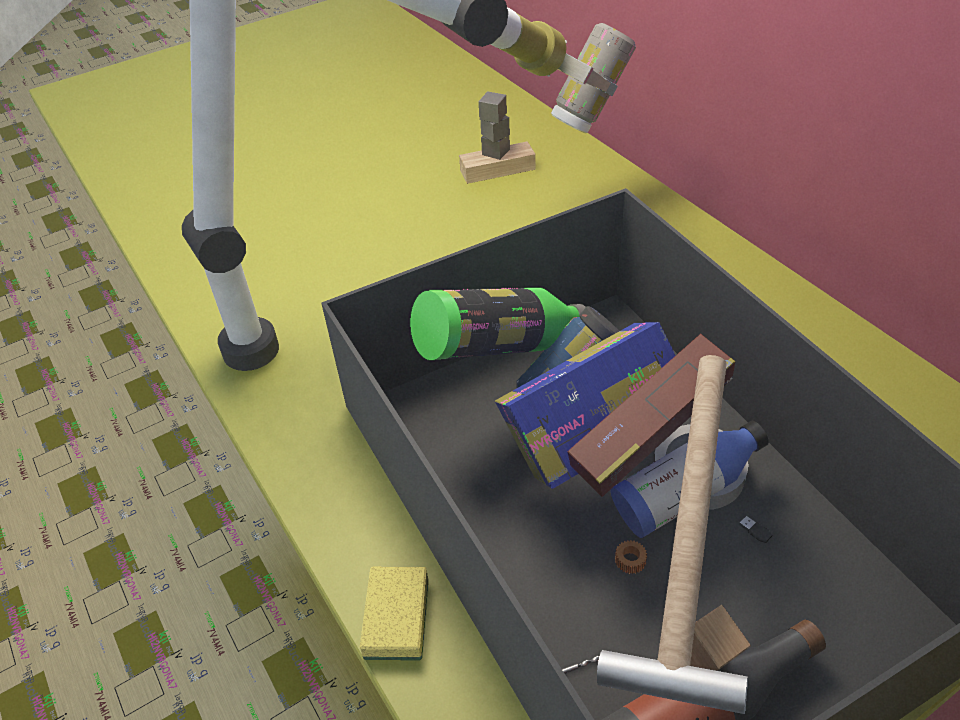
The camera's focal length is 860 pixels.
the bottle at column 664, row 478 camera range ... 86 centimetres
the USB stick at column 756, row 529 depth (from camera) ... 89 centimetres
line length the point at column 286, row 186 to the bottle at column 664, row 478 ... 84 centimetres
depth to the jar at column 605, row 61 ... 113 centimetres
